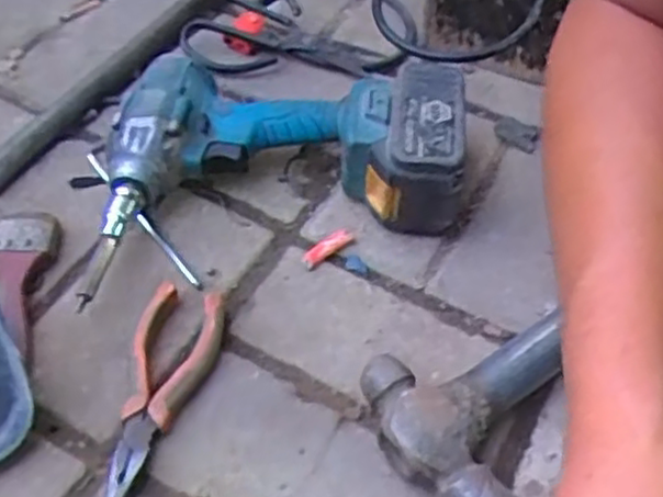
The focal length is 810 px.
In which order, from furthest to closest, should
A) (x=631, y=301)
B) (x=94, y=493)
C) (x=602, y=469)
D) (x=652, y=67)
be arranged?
(x=94, y=493) > (x=652, y=67) > (x=631, y=301) > (x=602, y=469)

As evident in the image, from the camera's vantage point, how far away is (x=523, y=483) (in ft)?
1.550

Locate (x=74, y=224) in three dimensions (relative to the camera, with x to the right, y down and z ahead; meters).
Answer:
(-0.178, -0.017, 0.562)

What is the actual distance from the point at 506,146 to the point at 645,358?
39.9 cm

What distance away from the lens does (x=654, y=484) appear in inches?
9.32

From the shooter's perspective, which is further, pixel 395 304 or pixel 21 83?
pixel 21 83

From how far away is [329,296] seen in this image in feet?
1.773

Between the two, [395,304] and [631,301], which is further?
[395,304]

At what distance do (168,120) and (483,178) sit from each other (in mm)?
243

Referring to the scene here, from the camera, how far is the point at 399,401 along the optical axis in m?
0.451

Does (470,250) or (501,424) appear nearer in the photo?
(501,424)

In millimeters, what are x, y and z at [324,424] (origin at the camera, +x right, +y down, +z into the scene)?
(-4, 104, 483)

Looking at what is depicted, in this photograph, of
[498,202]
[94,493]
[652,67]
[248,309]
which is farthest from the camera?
[498,202]

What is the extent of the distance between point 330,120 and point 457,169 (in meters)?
0.108

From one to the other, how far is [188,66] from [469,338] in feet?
0.903

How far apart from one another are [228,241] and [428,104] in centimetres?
16.8

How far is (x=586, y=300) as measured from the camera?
0.285m

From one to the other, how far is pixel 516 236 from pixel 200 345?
0.241m

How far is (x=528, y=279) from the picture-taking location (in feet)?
1.831

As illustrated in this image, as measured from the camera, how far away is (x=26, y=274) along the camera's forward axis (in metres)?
0.519

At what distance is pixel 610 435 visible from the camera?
0.250 m

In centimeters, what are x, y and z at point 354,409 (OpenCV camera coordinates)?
(1.4, 9.8, 49.4)

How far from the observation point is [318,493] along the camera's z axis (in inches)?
18.11
